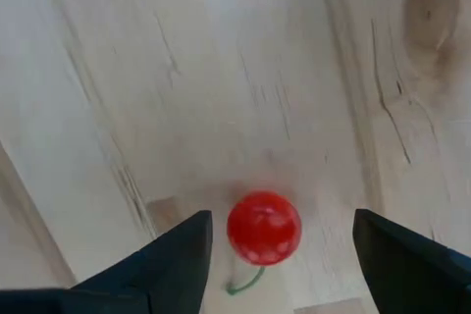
1. What's the left-right and up-down distance between where the gripper is pointing and the red cherry?
0.9 centimeters to the left, then 0.3 centimeters up
2. I'd like the distance from the camera to the red cherry.
10.4 centimeters
